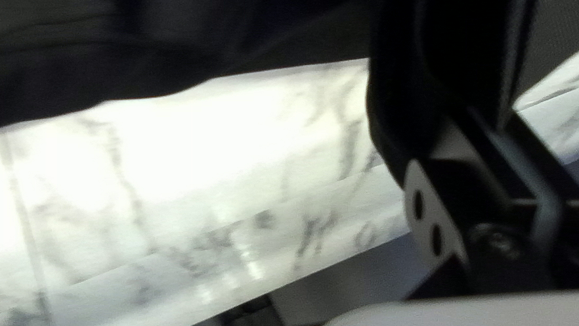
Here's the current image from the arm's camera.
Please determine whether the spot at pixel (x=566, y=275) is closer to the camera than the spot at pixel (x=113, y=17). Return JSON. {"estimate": true}
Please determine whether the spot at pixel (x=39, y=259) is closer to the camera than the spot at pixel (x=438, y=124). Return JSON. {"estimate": false}
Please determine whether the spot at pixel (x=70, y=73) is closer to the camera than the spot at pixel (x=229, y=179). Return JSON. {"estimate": true}
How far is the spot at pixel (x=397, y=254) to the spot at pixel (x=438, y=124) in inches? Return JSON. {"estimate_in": 18.9}
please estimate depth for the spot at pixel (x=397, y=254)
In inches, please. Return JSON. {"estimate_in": 24.6}
